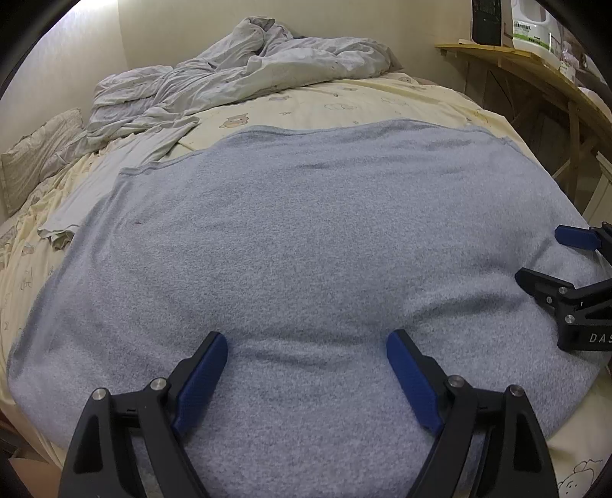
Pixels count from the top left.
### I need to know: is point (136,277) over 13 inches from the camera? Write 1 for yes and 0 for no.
0

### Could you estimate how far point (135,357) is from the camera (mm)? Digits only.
109

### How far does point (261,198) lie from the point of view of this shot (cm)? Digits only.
17.9

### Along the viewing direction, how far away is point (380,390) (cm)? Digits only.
9.4

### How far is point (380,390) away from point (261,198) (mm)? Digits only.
155

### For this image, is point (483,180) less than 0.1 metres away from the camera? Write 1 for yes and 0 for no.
0

